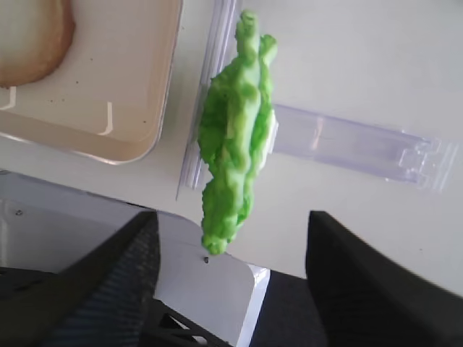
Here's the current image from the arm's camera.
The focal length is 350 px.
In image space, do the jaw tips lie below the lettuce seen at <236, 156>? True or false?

True

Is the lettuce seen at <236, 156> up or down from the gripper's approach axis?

Up

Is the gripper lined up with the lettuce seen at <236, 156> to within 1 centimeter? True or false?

False

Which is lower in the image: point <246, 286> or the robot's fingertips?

Point <246, 286>

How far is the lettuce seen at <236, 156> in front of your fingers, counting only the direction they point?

1.8 centimeters

